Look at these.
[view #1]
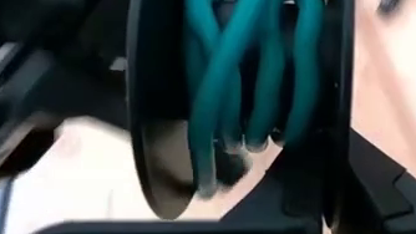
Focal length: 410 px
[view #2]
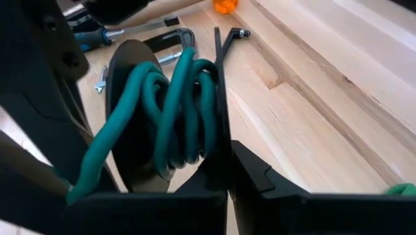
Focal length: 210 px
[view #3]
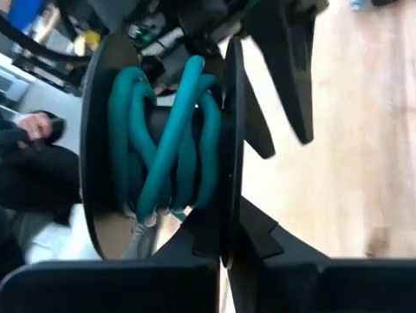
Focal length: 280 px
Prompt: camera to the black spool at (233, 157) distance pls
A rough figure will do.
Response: 8 centimeters.

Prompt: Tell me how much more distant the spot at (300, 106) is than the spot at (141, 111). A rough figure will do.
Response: 6 centimeters.

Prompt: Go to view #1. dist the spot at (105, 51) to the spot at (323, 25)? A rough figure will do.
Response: 9 centimeters.

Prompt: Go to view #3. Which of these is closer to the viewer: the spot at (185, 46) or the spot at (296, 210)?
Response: The spot at (185, 46).

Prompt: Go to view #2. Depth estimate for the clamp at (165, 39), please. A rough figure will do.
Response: 35 centimeters.

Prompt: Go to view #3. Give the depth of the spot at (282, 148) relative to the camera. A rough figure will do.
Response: 33 centimeters.

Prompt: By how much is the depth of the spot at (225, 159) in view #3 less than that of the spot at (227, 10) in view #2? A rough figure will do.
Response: 28 centimeters.

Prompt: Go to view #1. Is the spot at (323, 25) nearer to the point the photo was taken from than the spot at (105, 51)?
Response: Yes.

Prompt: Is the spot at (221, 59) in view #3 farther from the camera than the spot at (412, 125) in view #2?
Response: No.

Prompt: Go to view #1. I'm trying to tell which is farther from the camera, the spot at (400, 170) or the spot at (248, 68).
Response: The spot at (248, 68).

